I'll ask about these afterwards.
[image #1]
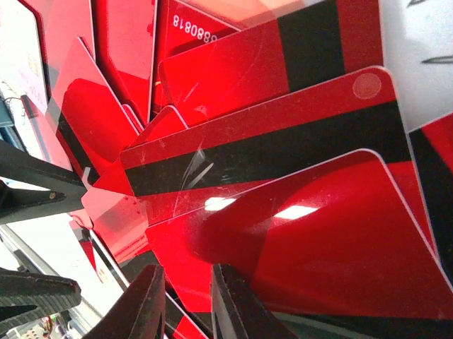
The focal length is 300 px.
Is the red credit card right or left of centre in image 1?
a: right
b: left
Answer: a: right
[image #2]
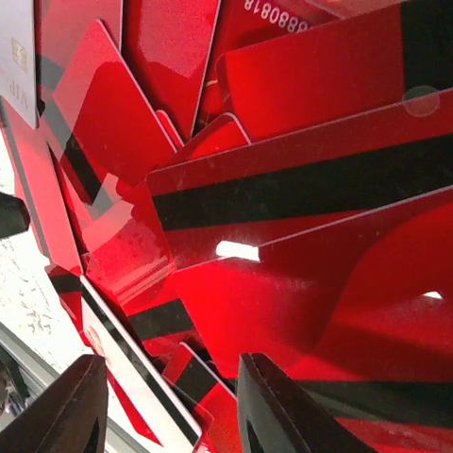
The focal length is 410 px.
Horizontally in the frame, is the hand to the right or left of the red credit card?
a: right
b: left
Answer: b: left
